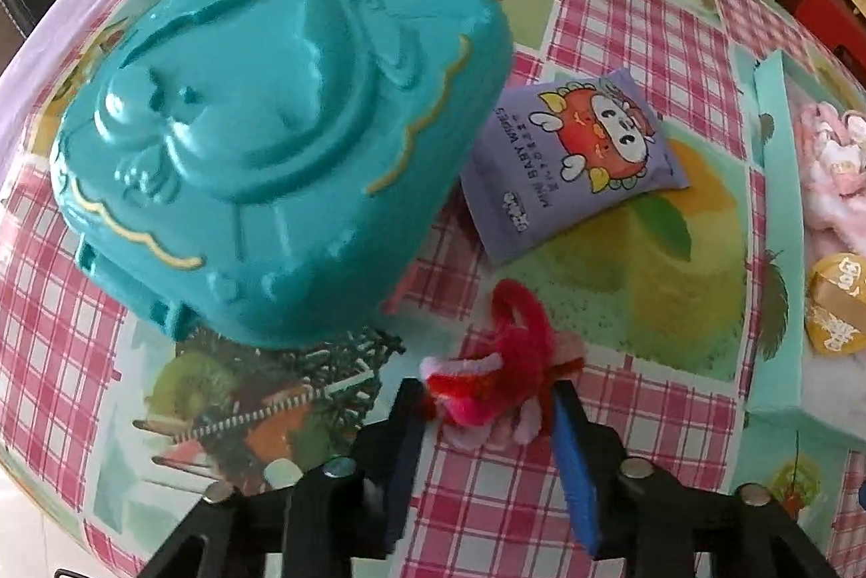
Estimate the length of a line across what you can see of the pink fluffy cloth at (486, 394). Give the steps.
True span ≈ 4.9 cm
Edge pixels: (444, 438), (551, 327)
Span in the image = √((551 - 444)² + (438 - 327)²) = 154 px
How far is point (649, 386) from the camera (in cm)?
14.2
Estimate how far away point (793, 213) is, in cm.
14.5
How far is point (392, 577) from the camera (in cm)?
10.4
